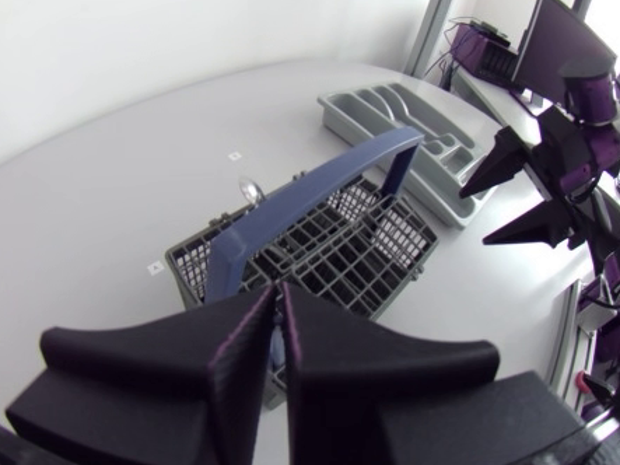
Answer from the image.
The range from the camera to point (102, 81) is forty-six centimetres.
The range from the camera to point (52, 184) is thirty-eight centimetres.
The range from the camera to point (107, 175) is forty-one centimetres.
The range from the camera to point (263, 170) is forty-nine centimetres.
The range from the camera to point (55, 196) is thirty-six centimetres.
The range from the camera to point (430, 327) is thirty-eight centimetres.
